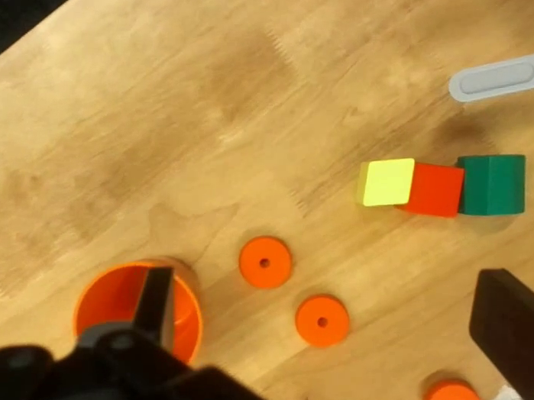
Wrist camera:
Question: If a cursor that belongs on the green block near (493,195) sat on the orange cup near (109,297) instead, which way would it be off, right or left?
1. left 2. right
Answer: 1

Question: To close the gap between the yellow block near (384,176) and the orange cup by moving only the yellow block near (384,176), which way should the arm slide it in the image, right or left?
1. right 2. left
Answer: 2

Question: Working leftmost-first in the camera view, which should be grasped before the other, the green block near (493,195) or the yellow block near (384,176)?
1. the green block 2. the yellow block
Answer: 2

